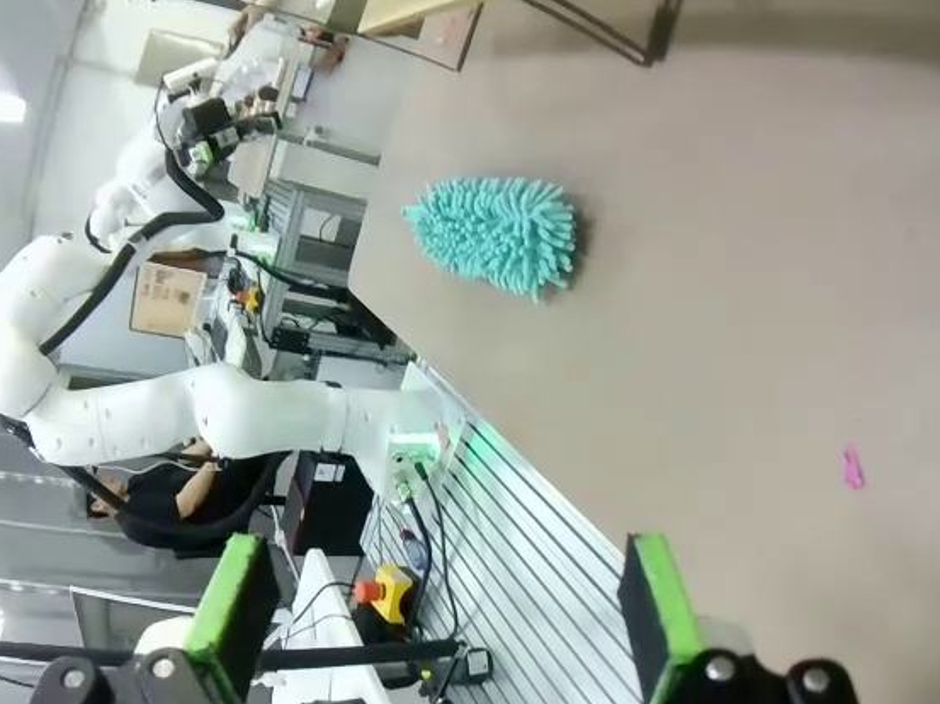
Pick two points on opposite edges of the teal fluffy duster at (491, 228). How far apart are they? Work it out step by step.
Real size ≈ 11.3 cm
Edge pixels: (475, 278), (508, 179)
Size in the image = √((508 - 475)² + (278 - 179)²) = 104 px
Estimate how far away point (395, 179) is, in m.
0.957
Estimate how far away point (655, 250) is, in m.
0.464
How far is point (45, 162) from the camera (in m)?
3.513
